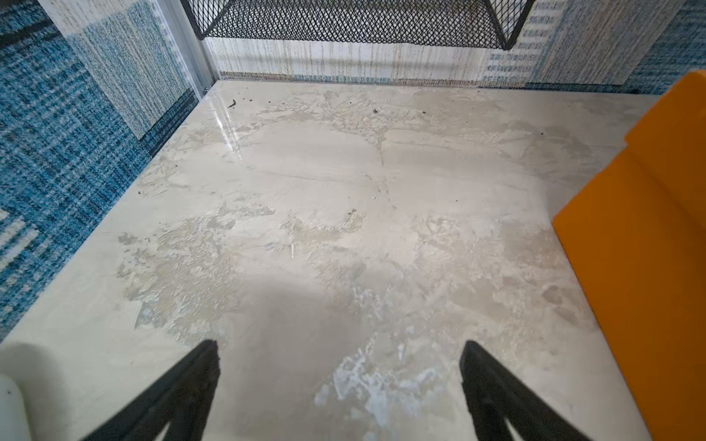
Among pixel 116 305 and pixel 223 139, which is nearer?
pixel 116 305

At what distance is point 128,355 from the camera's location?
0.532 ft

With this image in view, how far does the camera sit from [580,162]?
10.09 inches

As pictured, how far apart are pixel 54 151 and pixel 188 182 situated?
0.393 feet

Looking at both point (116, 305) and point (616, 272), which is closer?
point (616, 272)

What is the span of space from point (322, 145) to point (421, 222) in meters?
0.141

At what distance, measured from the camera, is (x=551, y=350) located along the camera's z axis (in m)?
0.156

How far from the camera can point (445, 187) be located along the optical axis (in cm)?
24.1

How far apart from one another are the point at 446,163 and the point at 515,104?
6.10 inches

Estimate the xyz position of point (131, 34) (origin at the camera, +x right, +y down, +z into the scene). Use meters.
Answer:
(-0.257, -0.206, 0.301)

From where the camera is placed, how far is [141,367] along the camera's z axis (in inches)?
6.21

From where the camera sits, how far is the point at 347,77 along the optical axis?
37.7cm

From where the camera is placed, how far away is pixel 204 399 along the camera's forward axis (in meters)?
0.085

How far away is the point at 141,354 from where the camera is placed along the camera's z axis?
162 millimetres

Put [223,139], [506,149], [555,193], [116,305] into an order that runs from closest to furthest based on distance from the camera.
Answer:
1. [116,305]
2. [555,193]
3. [506,149]
4. [223,139]

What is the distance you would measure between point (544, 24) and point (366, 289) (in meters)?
0.395

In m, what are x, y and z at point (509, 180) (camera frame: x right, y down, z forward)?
(0.166, -0.031, 0.243)
